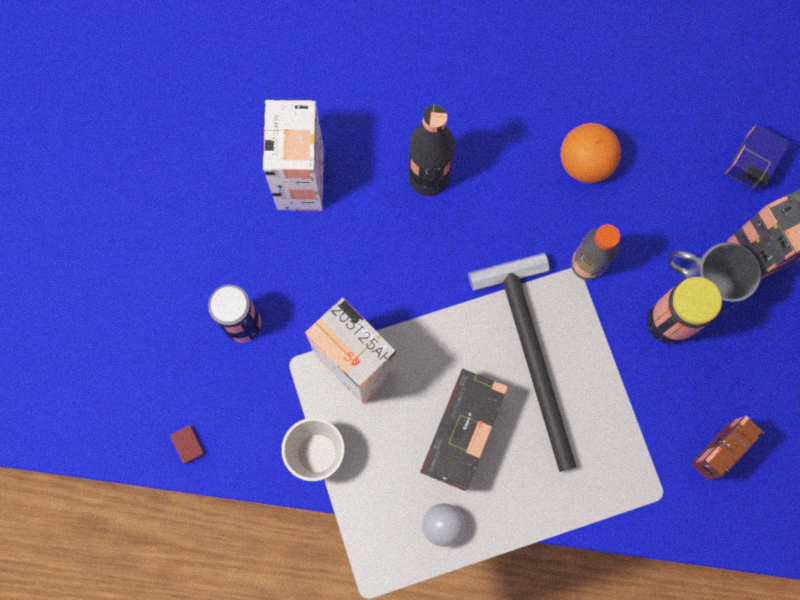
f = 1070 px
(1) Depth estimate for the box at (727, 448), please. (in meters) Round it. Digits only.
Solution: 1.4
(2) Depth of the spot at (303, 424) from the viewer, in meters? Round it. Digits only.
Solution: 1.4
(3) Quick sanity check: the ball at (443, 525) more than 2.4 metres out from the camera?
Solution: No.
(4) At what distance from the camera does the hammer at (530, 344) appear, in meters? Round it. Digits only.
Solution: 1.5
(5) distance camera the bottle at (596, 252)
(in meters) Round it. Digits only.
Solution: 1.4
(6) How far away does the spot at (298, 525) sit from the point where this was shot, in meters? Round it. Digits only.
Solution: 2.0
